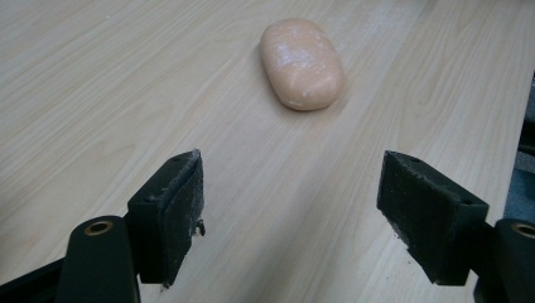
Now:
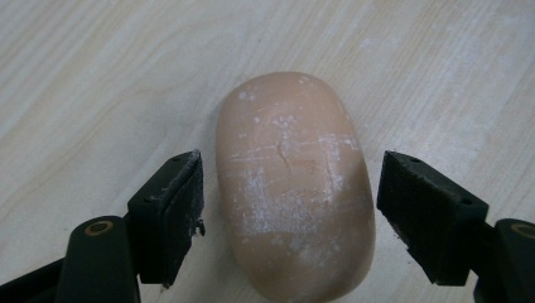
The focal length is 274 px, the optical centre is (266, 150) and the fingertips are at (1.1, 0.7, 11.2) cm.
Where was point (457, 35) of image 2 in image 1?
[375, 15]
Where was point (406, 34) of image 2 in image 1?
[350, 16]
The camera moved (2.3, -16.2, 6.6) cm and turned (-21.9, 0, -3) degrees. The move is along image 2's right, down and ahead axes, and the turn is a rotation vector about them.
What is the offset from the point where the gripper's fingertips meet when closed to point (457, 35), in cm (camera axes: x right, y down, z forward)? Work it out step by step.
Same point in image 1: (375, 15)
Lens distortion: small
With the camera's turn undone = (375, 15) rotated by (21.9, 0, 3) degrees = (424, -146)
Disparity in y = -146 - 35 = -181 px
Pixels from centre = -146 - 150 = -296 px
Depth = (focal length * move down - pixels from centre * move ahead) / disparity = (274 * (-16.2) - (-296) * 6.6) / (-181) = (-4438.8 - (-1953.6)) / (-181) = -2485.2 / (-181) = 13.7 cm
Right of the camera = (x - centre x) * depth / focal length = (457 - 266) * 13.7 / 274 = 9.5 cm
Down from the camera = (y - centre y) * depth / focal length = (35 - 150) * 13.7 / 274 = -5.8 cm
From the fingertips = (right, down, depth) - fingertips = (9.5, -5.8, 13.7) - (1.1, 0.7, 11.2) = (8.4, -6.5, 2.5) cm
Between the fingers? no
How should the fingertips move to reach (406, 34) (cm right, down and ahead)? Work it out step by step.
Same point in image 1: (350, 16)
Lens distortion: small
With the camera's turn undone = (350, 16) rotated by (21.9, 0, 3) degrees = (391, -147)
Disparity in y = -147 - 34 = -181 px
Pixels from centre = -147 - 150 = -297 px
Depth = (focal length * move down - pixels from centre * move ahead) / disparity = (274 * (-16.2) - (-297) * 6.6) / (-181) = (-4438.8 - (-1960.2)) / (-181) = -2478.6 / (-181) = 13.7 cm
Right of the camera = (x - centre x) * depth / focal length = (406 - 266) * 13.7 / 274 = 7.0 cm
Down from the camera = (y - centre y) * depth / focal length = (34 - 150) * 13.7 / 274 = -5.8 cm
From the fingertips = (right, down, depth) - fingertips = (7.0, -5.8, 13.7) - (1.1, 0.7, 11.2) = (5.9, -6.5, 2.5) cm
Between the fingers? no
